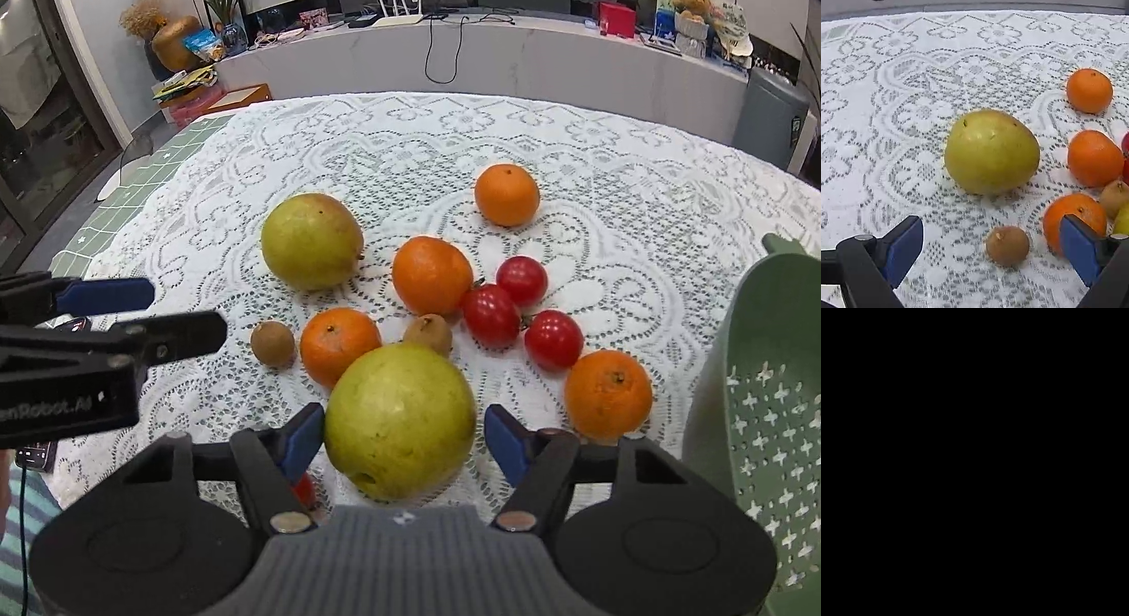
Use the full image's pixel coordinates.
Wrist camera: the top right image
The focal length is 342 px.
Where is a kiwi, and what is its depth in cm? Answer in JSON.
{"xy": [1008, 245], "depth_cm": 20.9}
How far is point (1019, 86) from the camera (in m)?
0.361
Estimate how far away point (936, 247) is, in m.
0.225
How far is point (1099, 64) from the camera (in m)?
0.403
